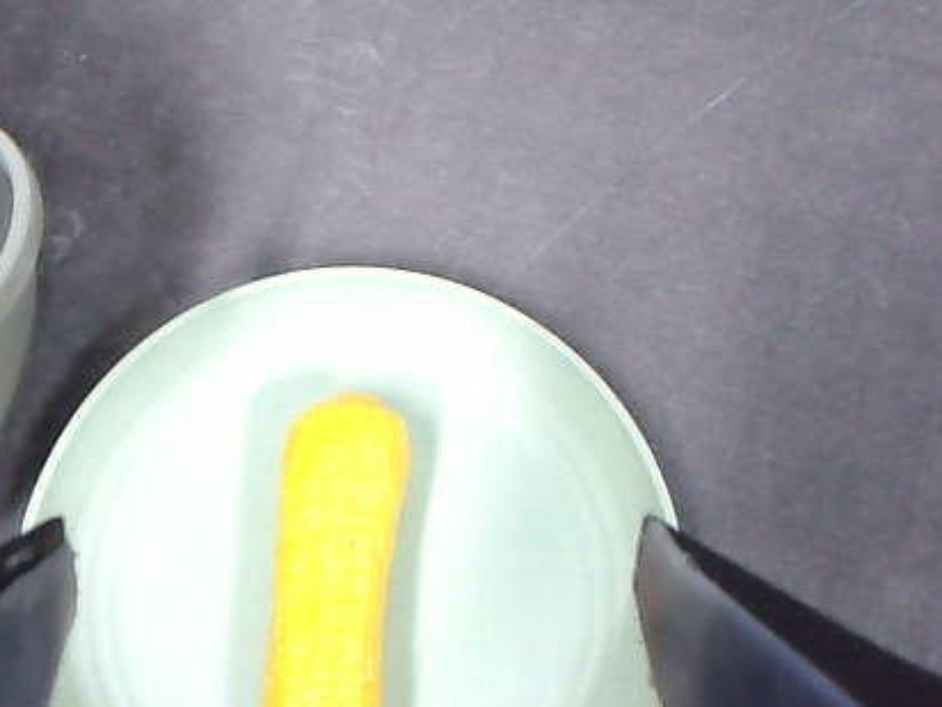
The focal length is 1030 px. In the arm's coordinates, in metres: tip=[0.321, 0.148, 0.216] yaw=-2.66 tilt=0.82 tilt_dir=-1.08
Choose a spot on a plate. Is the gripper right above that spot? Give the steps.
Plate: at (545, 463)
Going straight down, the gripper lands at: (353, 702)
Error right in the image ≈ 0.063 m
Error up in the image ≈ 0.079 m
Image right, in the arm's axes = (cos(yaw), sin(yaw)) = (cos(-2.66), sin(-2.66)) = (-0.886, -0.463)
Image up, in the arm's axes = (-sin(yaw), cos(yaw)) = (0.463, -0.886)
Move = error right × image right + error up × image up = 0.063 × (-0.886, -0.463) + 0.079 × (0.463, -0.886) = (-0.019, -0.099) m
Target = tip + move = (0.321, 0.148) + (-0.019, -0.099) = (0.302, 0.049) m
Length of the move = √((-0.019)² + (-0.099)²) = 0.101 m
Lined up (within 0.02 m)? 0.101 ≥ 0.02, so no
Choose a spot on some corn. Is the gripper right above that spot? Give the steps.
Corn: at (334, 609)
Going straight down, the gripper lands at: (353, 702)
Error right in the image ≈ -0.006 m
Error up in the image ≈ 0.025 m
Image right, in the arm's axes = (cos(yaw), sin(yaw)) = (cos(-2.66), sin(-2.66)) = (-0.886, -0.463)
Image up, in the arm's axes = (-sin(yaw), cos(yaw)) = (0.463, -0.886)
Move = error right × image right + error up × image up = -0.006 × (-0.886, -0.463) + 0.025 × (0.463, -0.886) = (0.017, -0.019) m
Target = tip + move = (0.321, 0.148) + (0.017, -0.019) = (0.338, 0.129) m
Length of the move = √(0.017² + (-0.019)²) = 0.025 m
Lined up (within 0.02 m)? 0.025 ≥ 0.02, so no
